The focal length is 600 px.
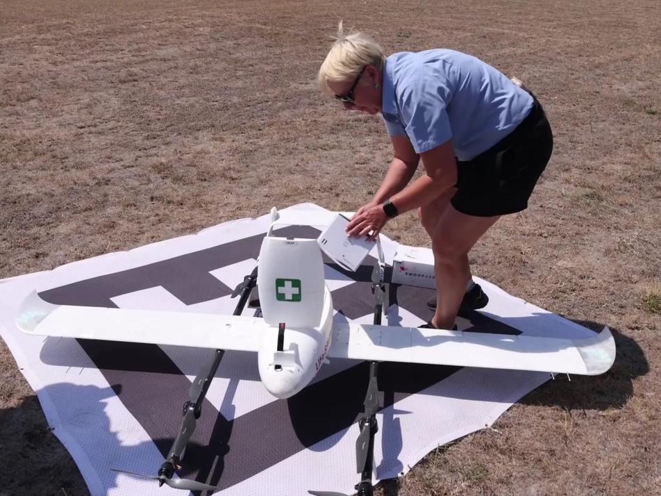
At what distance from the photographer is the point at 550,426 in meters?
3.87

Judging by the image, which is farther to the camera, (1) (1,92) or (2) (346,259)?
(1) (1,92)

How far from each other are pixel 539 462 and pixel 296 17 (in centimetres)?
1769

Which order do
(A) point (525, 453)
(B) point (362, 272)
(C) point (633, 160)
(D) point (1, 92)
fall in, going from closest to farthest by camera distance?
(A) point (525, 453)
(B) point (362, 272)
(C) point (633, 160)
(D) point (1, 92)

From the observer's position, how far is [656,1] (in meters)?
24.2

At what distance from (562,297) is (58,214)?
5.37 m

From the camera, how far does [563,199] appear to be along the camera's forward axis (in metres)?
7.31

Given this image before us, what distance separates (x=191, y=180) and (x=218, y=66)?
6649 mm

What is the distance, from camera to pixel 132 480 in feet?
11.0

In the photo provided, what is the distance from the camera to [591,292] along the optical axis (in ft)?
17.8

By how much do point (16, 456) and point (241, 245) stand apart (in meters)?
2.96

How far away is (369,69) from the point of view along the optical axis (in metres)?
3.44

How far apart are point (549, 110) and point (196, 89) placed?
668cm

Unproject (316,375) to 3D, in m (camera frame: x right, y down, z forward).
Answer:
(-0.10, 0.91, 4.26)

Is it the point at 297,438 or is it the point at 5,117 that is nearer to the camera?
the point at 297,438

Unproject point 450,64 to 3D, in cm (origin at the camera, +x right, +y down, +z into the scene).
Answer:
(71, -108, 357)

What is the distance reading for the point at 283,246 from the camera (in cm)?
368

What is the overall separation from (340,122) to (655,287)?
236 inches

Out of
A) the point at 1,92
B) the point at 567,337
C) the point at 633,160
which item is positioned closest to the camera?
the point at 567,337

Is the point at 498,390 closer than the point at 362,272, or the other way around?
the point at 498,390

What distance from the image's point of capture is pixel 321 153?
28.7 ft

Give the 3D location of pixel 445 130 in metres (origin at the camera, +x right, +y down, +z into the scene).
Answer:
(0.64, -0.66, 3.37)

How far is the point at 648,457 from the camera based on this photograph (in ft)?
12.0
